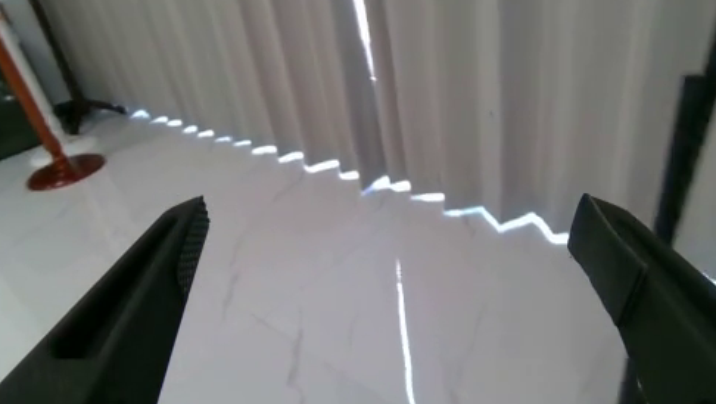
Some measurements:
How far from the camera would you say point (x=402, y=277) is in m? Number only.
1.33
Estimate the camera's range to point (x=128, y=202). In m, please. Number only.
1.91
How much further away from here is point (x=165, y=112) than point (x=382, y=199) in m? Number only.
0.88
please estimate depth for point (x=208, y=86)
In m, please. Number only.
2.18
Need depth of point (x=544, y=162) from the camera. In m, please. Number only.
1.30
I'm wondering how far point (x=128, y=202) is from point (x=402, y=277). In m, please. Number only.
1.20
How much is the distance from point (x=208, y=86) to point (x=506, y=58) in m? Number only.
1.42
In this picture, how far from the camera is point (x=506, y=58) in m? Number only.
1.22
